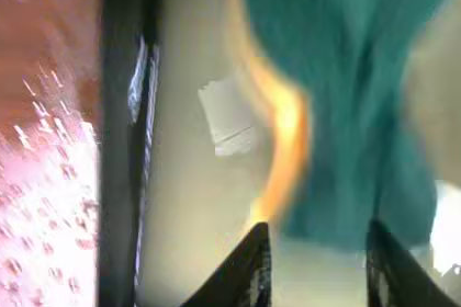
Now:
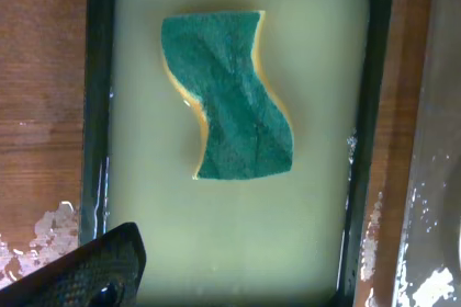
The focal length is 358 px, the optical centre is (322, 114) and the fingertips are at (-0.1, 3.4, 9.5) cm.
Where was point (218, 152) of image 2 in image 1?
[319, 210]
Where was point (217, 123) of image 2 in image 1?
[328, 165]
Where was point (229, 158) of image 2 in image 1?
[334, 219]
